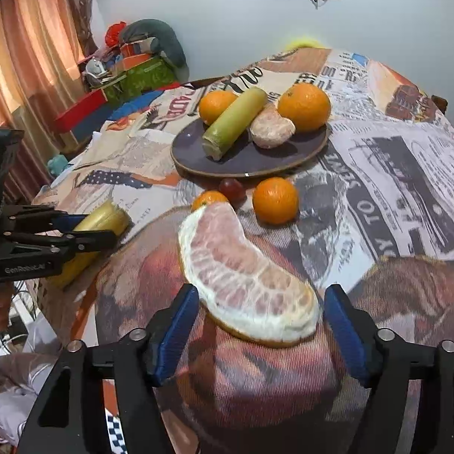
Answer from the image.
the peeled pomelo wedge width = 5 centimetres
depth reading for the newspaper-print cloth = 20 centimetres
the peeled pomelo wedge distance to camera = 13 centimetres
